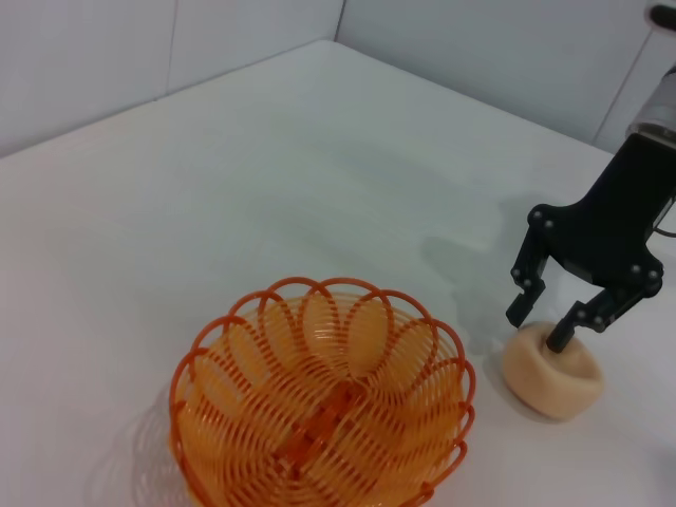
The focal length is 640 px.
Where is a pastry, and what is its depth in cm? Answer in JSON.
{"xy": [551, 372], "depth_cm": 39.1}
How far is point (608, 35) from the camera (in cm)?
78.5
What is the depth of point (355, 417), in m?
0.337
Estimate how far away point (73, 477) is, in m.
0.290
